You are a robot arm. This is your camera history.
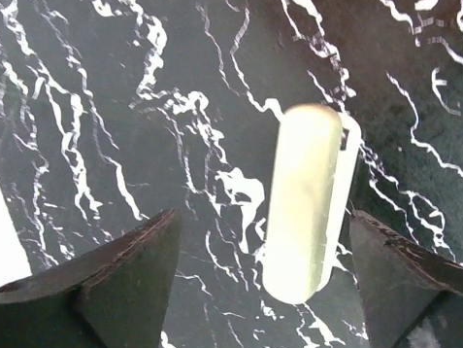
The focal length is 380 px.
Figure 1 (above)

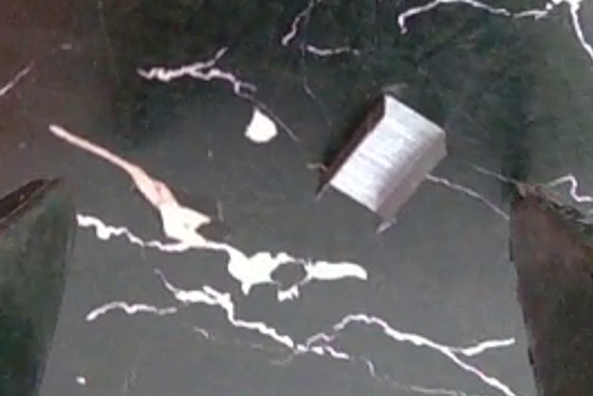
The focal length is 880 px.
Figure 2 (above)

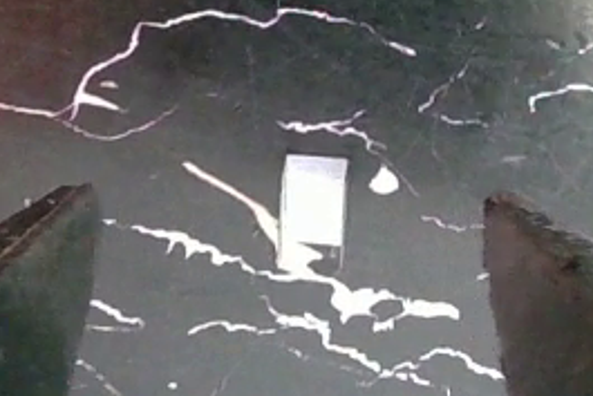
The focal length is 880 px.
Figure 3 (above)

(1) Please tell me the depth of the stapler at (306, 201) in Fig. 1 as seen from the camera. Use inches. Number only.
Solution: 7.3
